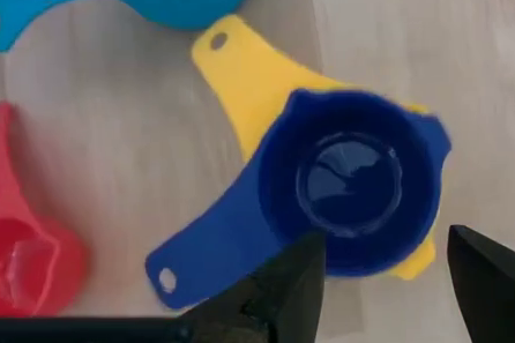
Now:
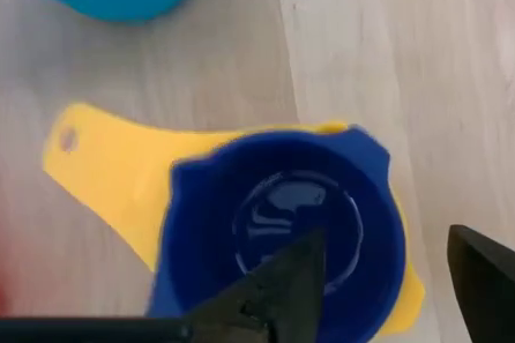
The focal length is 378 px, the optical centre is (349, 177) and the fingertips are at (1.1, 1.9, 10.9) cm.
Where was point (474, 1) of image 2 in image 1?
[473, 3]
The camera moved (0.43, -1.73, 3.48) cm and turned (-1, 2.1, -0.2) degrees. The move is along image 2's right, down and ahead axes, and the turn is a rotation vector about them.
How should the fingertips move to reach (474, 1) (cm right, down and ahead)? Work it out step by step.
Same point in image 1: (473, 3)
Lens distortion: small, but there's too little parallax to triangulate reliably
Estimated depth ~ 16.7 cm
Right of the camera = (x - centre x) * depth / focal length = (474 - 349) * 16.7 / 378 = 5.5 cm
Down from the camera = (y - centre y) * depth / focal length = (1 - 177) * 16.7 / 378 = -7.8 cm
Offset = (right, down, depth) - fingertips = (5.5, -7.8, 16.7) - (1.1, 1.9, 10.9) = (4.4, -9.7, 5.8) cm
If I closed now, would that point be between the fingertips? no
